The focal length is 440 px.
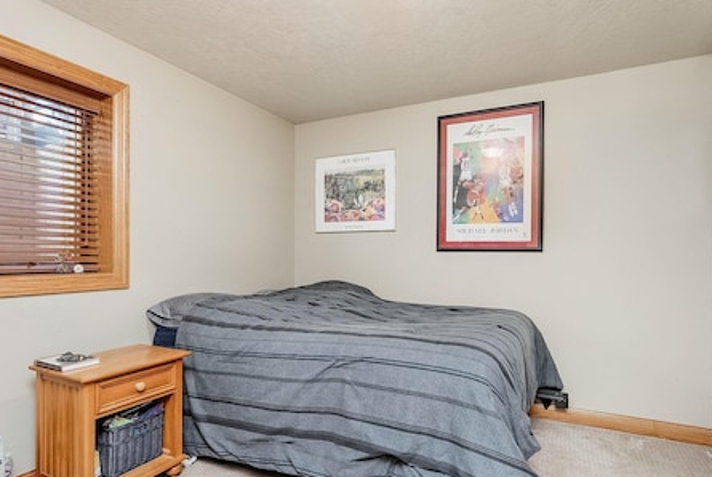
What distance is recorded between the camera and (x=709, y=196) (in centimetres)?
268

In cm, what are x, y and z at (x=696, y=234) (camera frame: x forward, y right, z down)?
(269, 203, -1)

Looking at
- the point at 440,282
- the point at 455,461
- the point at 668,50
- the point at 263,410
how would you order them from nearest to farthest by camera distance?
the point at 455,461, the point at 263,410, the point at 668,50, the point at 440,282

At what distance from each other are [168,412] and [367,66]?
2293mm

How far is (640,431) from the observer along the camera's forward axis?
271cm

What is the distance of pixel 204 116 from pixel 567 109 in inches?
96.1

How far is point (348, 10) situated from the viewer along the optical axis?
2211 millimetres

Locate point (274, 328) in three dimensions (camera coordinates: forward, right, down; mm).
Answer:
(2159, -408, 454)

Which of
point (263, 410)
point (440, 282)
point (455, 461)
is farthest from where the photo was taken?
point (440, 282)

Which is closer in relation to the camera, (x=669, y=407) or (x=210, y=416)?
(x=210, y=416)

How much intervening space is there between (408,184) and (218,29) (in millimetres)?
1756

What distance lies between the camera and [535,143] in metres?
3.11

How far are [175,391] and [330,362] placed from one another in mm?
818

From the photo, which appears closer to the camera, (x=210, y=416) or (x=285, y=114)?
(x=210, y=416)

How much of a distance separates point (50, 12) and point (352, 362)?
219cm

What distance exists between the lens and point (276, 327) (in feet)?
7.11

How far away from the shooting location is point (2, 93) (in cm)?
203

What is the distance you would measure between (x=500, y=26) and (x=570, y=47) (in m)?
0.53

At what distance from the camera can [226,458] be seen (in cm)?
212

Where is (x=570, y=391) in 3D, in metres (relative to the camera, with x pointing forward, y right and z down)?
(2.94, 1.43, 1.03)

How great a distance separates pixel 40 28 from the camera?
2108 millimetres

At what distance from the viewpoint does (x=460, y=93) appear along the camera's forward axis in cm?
331
